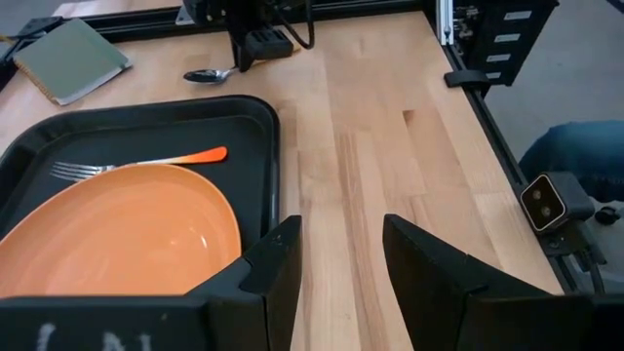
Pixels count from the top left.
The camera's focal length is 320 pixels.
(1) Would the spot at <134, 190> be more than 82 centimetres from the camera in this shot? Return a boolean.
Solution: false
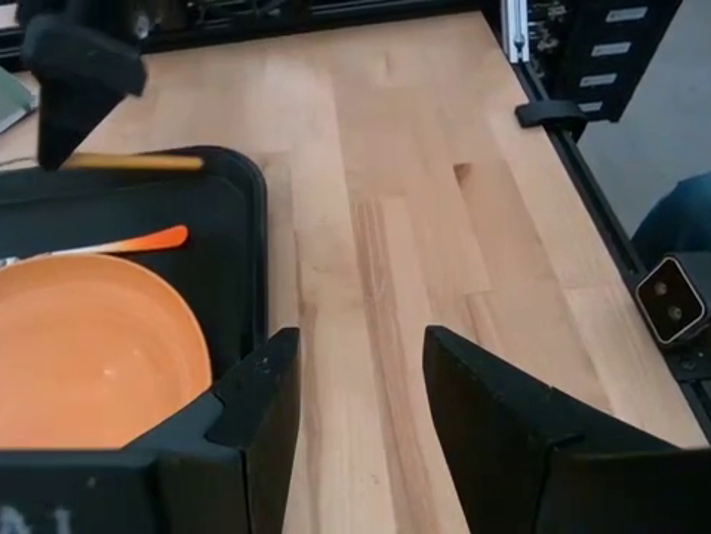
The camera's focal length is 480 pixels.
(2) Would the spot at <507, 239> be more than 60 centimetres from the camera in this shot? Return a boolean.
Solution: false
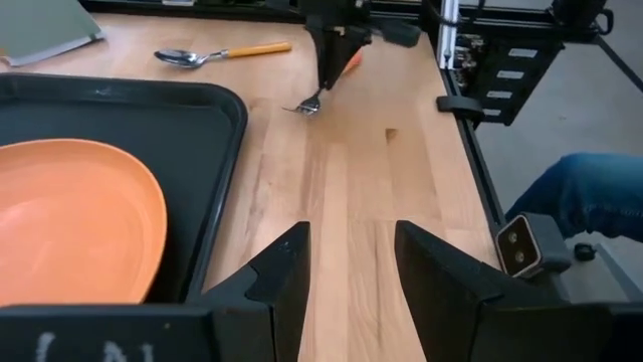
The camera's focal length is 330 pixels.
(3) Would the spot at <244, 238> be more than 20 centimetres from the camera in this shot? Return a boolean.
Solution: true
